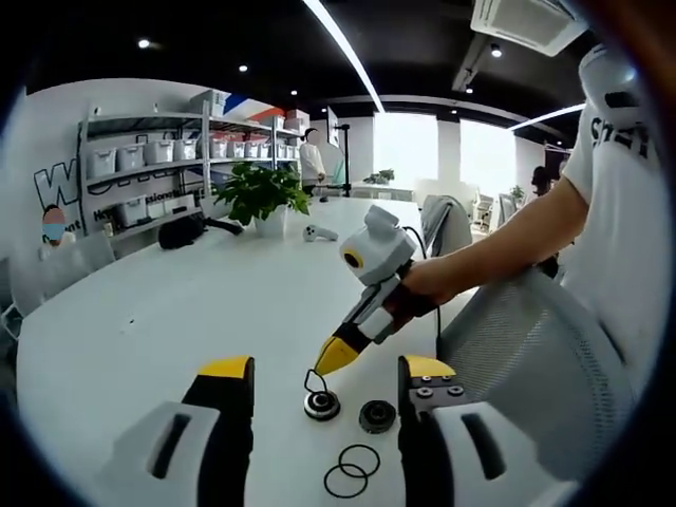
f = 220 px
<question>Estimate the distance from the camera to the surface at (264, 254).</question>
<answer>Around 0.71 m.</answer>
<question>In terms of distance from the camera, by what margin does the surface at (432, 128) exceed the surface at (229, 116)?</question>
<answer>That's about 1.64 m.</answer>
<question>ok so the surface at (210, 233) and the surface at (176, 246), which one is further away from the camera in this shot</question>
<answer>The surface at (210, 233) is farther.</answer>
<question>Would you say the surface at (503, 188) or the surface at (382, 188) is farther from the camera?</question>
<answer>The surface at (503, 188), I'd say.</answer>
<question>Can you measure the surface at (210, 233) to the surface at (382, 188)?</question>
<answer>They're about 3.03 m apart.</answer>
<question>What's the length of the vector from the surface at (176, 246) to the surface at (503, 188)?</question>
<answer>It's about 6.44 m.</answer>
